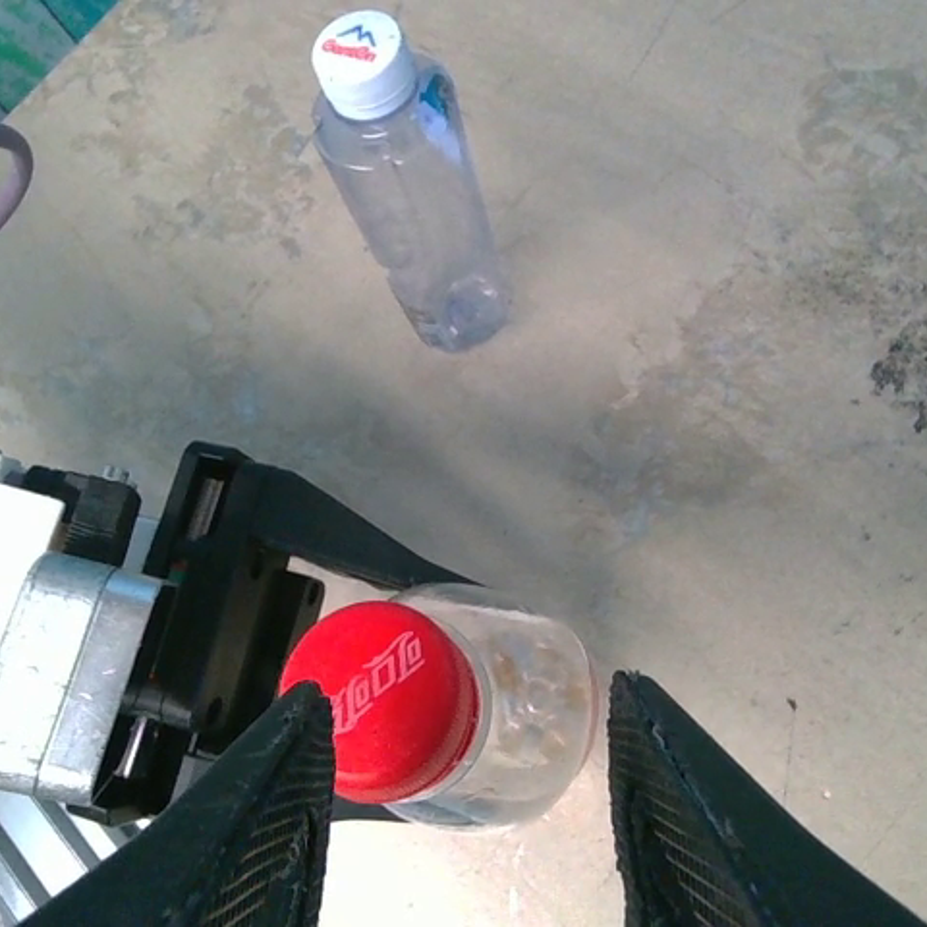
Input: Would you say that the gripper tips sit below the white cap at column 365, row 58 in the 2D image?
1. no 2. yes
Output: 2
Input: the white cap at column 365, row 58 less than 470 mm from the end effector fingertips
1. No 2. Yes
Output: 2
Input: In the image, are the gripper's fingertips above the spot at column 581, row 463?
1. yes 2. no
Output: 2
